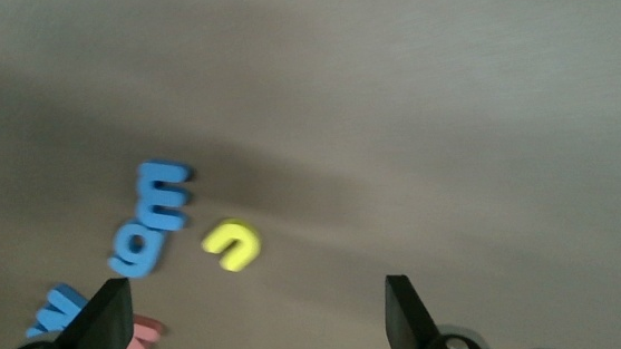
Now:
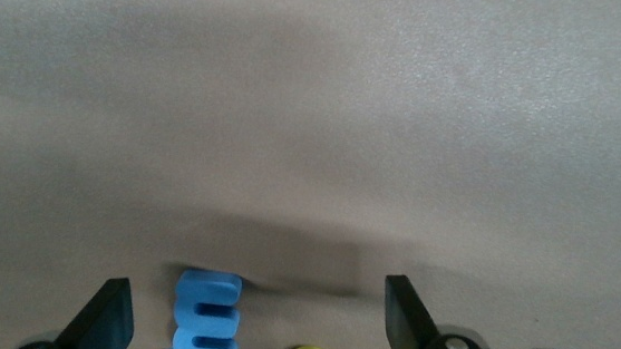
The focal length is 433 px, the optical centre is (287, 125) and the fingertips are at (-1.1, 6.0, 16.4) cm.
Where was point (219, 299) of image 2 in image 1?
[173, 179]
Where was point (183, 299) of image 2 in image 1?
[144, 177]
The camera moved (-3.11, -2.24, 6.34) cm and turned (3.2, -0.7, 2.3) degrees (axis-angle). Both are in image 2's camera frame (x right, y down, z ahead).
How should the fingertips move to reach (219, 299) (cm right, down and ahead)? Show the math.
Same point in image 1: (173, 179)
Lens distortion: small
With the camera's turn undone = (173, 179) rotated by (-3.2, 0.7, -2.3) degrees = (180, 208)
Parallax in y = 208 − 299 = -91 px
Pixels from centre = 208 − 125 = 83 px
Depth = (focal length × move down − pixels from centre × move ahead) ÷ parallax = (433 × (-2.24) − 83 × 6.34) ÷ (-91) = (-969.92 − 526.22) ÷ (-91) = -1496.14 ÷ (-91) = 16.4 cm
Right of the camera = (x − centre x) × depth ÷ focal length = (219 − 287) × 16.4 ÷ 433 = -2.6 cm
Down from the camera = (y − centre y) × depth ÷ focal length = (299 − 125) × 16.4 ÷ 433 = 6.6 cm
From the fingertips = (right, down, depth) − fingertips = (-2.6, 6.6, 16.4) − (-1.1, 6.0, 16.4) = (-1.5, 0.6, 0.0) cm
If I closed now, would that point be between the fingertips? yes
